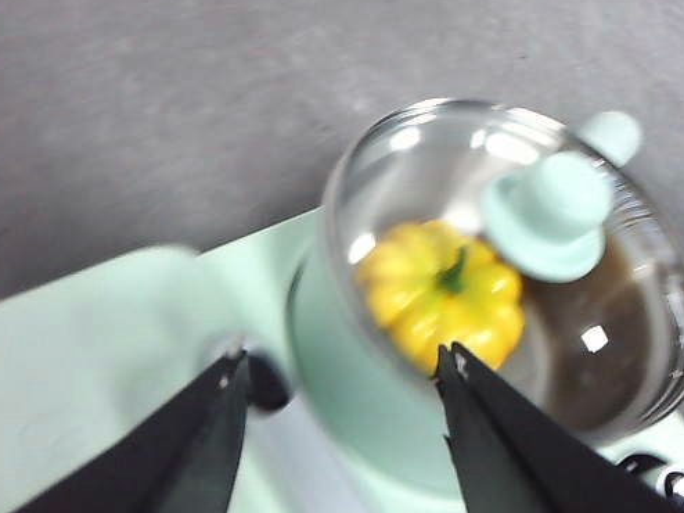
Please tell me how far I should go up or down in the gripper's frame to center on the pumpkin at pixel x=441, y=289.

down by 0.052 m

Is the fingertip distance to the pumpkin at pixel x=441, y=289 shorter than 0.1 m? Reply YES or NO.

NO

